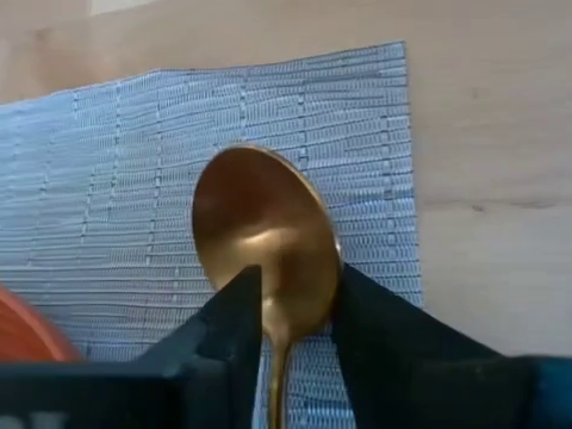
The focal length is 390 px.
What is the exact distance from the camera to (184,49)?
15.7 centimetres

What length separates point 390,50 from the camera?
0.132 meters

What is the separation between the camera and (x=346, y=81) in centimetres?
13.3

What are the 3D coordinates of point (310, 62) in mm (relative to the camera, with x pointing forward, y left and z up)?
(139, -9, 54)

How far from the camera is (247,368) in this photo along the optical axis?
7.0 cm

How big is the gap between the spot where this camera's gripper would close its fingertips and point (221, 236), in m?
0.026

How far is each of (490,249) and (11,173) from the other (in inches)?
7.63

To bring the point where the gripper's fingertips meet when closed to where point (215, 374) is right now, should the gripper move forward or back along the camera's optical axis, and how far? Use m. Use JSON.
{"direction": "back", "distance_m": 0.062}

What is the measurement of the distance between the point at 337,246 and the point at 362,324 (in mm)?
25

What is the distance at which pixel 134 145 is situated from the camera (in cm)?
15.2

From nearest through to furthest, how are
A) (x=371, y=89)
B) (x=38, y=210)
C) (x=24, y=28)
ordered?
(x=371, y=89), (x=38, y=210), (x=24, y=28)

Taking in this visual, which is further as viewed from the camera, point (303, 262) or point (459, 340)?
point (303, 262)

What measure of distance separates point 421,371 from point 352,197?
0.070 meters

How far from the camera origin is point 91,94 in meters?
0.165

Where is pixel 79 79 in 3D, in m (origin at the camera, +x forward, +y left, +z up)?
(0.170, 0.095, 0.062)

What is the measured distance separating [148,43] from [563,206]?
0.532ft

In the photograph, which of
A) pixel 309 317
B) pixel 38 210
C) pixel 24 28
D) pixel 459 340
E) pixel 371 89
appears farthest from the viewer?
pixel 24 28

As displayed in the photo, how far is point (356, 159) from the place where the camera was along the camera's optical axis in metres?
0.126

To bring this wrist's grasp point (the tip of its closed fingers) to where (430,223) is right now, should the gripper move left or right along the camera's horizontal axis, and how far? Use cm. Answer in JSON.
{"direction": "right", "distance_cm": 3.9}

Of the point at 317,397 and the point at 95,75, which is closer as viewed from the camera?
the point at 317,397

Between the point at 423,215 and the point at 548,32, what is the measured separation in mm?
66

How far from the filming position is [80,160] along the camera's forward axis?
158 mm

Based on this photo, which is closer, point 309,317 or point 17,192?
point 309,317

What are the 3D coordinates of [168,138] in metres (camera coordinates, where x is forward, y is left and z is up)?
(0.148, 0.046, 0.030)

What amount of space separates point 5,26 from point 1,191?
97 millimetres

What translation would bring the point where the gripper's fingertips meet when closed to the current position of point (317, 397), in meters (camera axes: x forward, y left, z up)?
(0.001, -0.006, -0.034)

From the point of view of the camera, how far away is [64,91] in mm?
171
